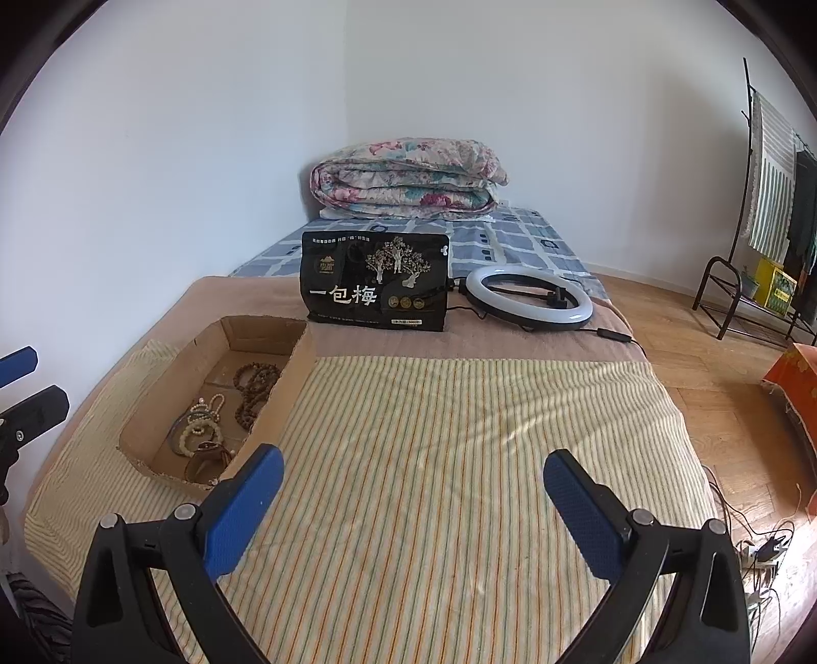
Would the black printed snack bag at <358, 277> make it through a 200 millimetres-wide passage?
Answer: yes
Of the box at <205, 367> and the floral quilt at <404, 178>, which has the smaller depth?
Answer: the box
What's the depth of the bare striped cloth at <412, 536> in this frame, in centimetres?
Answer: 24.3 centimetres
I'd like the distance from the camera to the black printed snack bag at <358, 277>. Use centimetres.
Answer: 47.5 centimetres
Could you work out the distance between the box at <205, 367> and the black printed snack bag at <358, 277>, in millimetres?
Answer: 273 millimetres
